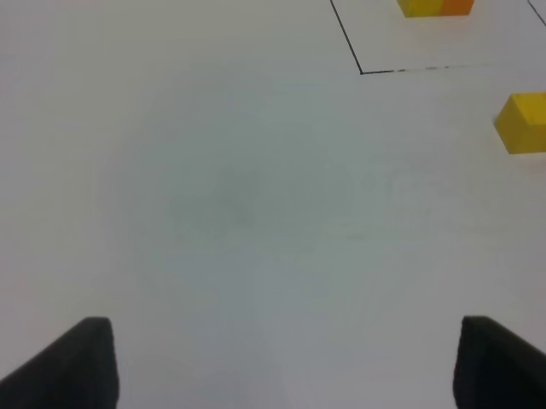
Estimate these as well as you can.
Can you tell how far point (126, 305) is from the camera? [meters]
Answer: 0.359 meters
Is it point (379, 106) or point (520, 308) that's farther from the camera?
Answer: point (379, 106)
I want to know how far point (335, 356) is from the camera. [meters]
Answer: 0.343 meters
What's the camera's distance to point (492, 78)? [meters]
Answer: 0.506 meters
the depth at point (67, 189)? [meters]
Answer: 0.417 meters
